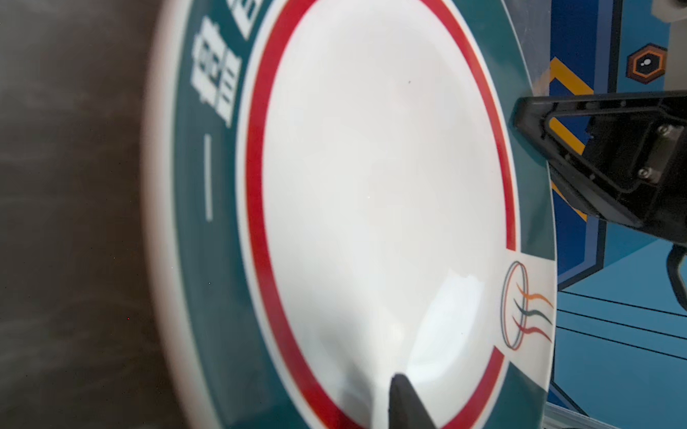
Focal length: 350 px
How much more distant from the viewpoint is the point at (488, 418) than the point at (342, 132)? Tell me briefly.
My estimate is 1.8 in.
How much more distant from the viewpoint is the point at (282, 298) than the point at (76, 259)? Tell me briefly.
My estimate is 0.9 in.
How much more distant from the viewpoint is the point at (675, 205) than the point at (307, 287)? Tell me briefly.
My estimate is 3.1 in.
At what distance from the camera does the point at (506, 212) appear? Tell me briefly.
7.2 in from the camera.
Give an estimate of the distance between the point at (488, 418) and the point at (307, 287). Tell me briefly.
About 4.2 in apart.
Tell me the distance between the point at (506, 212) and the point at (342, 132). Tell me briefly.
The distance is about 4.9 in.
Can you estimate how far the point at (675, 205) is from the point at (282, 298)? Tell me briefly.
Roughly 7.7 in.
